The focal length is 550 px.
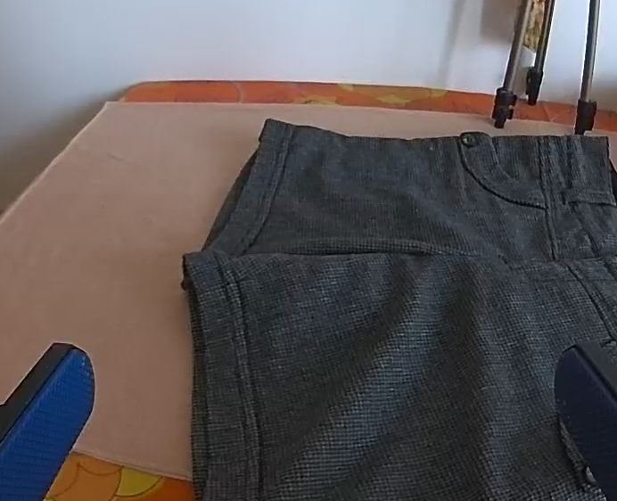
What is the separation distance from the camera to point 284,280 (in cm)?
37.8

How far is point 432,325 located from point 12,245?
383 mm

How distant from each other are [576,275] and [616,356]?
0.239ft

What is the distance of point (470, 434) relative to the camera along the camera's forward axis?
29.5 cm

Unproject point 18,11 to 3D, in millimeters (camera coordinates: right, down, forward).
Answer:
(-484, -378, 758)

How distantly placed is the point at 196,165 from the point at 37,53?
0.475 metres

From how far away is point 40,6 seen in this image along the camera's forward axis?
2.442 feet

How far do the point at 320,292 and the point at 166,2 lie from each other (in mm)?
536

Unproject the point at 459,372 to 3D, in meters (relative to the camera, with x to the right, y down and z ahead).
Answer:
(0.092, 0.077, 0.329)

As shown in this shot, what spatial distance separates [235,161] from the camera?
1.887ft

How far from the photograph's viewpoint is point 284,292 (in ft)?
1.222

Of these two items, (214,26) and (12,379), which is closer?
(12,379)

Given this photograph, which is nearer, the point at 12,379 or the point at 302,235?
the point at 12,379

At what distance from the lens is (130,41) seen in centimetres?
75.3

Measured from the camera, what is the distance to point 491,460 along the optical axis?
0.904 feet

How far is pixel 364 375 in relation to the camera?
1.071 feet

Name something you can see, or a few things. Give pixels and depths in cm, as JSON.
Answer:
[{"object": "grey tweed shorts", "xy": [424, 316], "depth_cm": 35.9}]

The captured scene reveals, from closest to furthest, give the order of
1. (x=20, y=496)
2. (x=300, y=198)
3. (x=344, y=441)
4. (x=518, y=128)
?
(x=20, y=496), (x=344, y=441), (x=300, y=198), (x=518, y=128)
